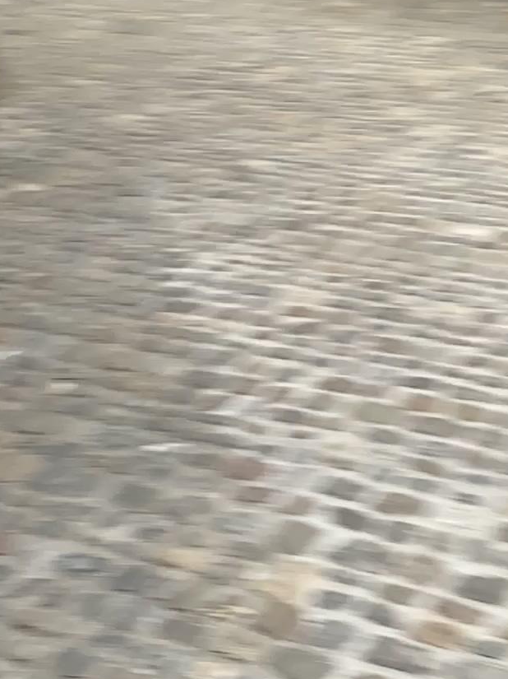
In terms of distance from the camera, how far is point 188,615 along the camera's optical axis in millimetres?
2405

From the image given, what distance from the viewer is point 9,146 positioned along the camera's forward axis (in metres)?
4.93

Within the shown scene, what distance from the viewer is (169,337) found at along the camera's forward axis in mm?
3463

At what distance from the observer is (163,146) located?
485cm

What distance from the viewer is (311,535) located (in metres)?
2.62

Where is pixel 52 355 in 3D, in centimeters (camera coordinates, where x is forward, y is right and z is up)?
(342, -52, -4)

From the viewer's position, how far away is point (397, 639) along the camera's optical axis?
2.32 m

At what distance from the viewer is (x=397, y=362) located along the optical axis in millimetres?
3262

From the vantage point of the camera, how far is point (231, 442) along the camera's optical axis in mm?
2959

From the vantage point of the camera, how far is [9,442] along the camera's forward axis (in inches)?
120
